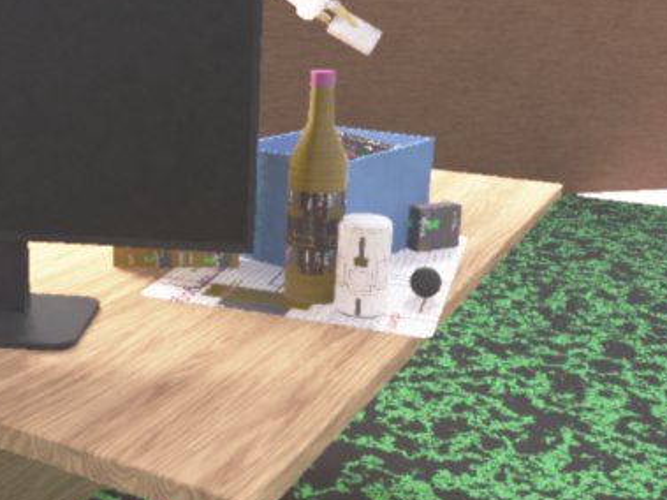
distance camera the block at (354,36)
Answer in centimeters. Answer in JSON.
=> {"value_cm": 174.9}
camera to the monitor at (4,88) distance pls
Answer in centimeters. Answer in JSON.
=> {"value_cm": 97.8}
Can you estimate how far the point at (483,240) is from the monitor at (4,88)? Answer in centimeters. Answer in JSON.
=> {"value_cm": 87.7}
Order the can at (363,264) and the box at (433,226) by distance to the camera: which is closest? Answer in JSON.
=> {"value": "can"}
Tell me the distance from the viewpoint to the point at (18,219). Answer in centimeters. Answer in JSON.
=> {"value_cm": 102.1}
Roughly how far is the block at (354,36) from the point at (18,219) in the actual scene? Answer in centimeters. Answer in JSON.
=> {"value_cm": 91.8}
